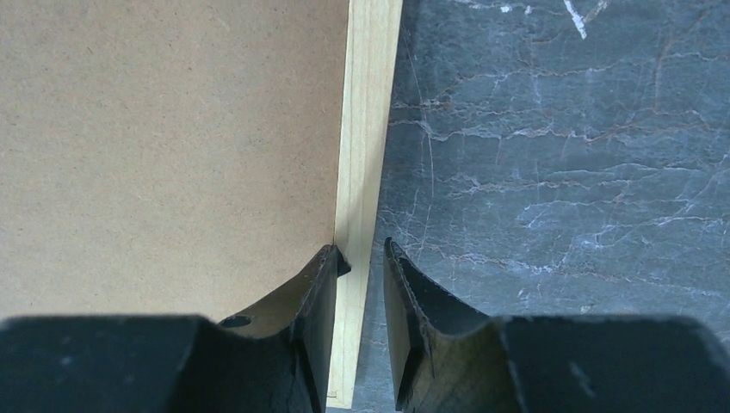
### What's the fingertip-to-target distance if the target is the wood strip seen at (363,145) in inches?
About 1.6 in.

### whats the distance gripper tips -> the brown backing board seen at (170,99)
[inches]
approx 3.5 in

